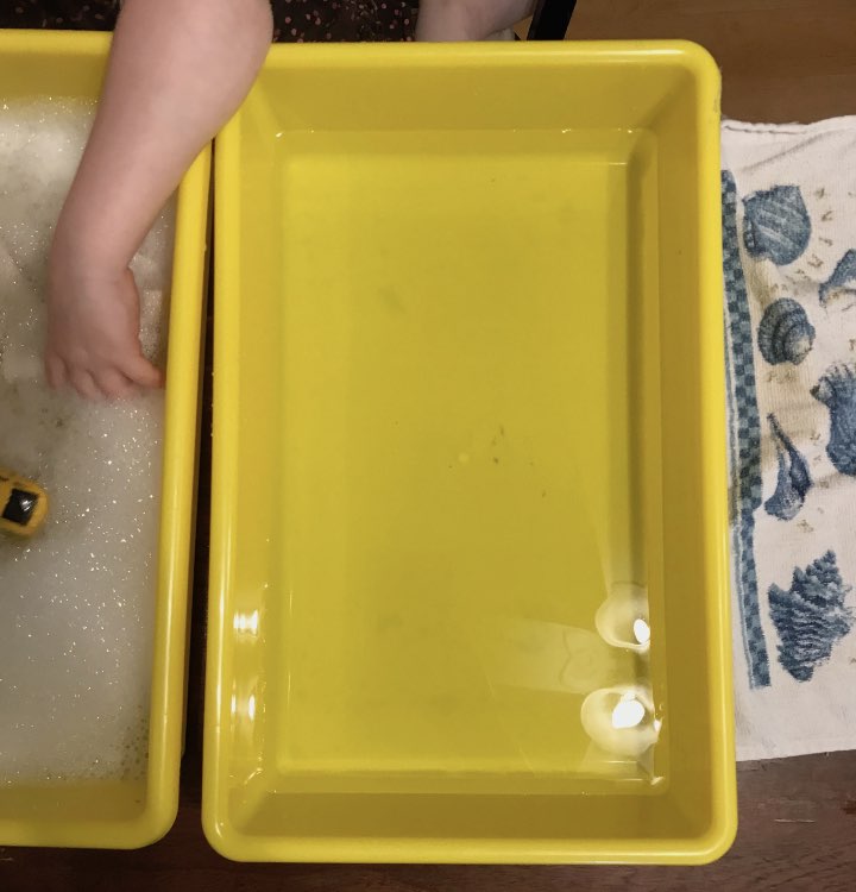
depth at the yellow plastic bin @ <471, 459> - 715 millimetres.
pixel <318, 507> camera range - 712 millimetres.
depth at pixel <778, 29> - 850 millimetres.
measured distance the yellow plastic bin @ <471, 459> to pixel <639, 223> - 167 millimetres.
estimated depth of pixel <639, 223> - 728 millimetres.
